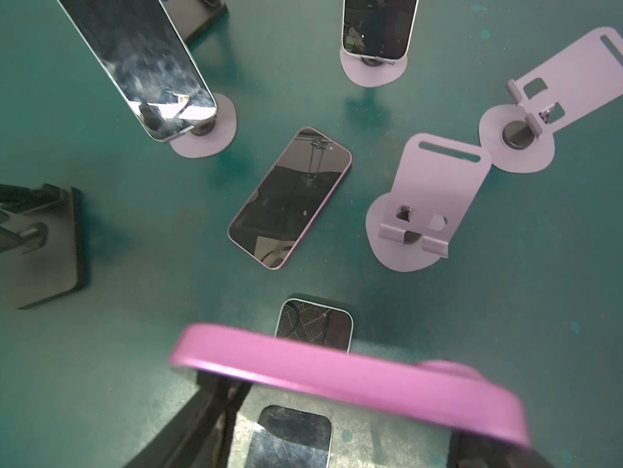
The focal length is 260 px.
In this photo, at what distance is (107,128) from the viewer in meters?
0.350

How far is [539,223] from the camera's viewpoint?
0.251 meters

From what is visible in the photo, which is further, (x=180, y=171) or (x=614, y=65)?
(x=180, y=171)

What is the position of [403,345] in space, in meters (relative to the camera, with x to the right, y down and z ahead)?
(0.088, 0.099, 0.245)

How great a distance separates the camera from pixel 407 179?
0.189 meters

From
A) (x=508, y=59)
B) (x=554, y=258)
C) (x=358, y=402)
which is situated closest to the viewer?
(x=358, y=402)

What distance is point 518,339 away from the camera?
9.10 inches

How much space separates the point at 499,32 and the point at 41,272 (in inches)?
23.35

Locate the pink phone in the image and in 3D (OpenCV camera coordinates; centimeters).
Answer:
[354, 376], at (0.8, 2.3, 4.5)

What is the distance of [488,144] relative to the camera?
277 millimetres

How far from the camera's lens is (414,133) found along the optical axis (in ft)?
0.962

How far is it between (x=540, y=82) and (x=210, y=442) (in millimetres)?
337

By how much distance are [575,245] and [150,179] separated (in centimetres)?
46.6

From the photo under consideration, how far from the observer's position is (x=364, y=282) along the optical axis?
26.4cm

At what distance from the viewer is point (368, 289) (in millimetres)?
262

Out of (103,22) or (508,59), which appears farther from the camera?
(508,59)

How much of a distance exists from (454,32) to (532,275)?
0.972 feet

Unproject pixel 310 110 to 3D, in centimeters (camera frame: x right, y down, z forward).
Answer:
(0.1, -14.1, 31.8)
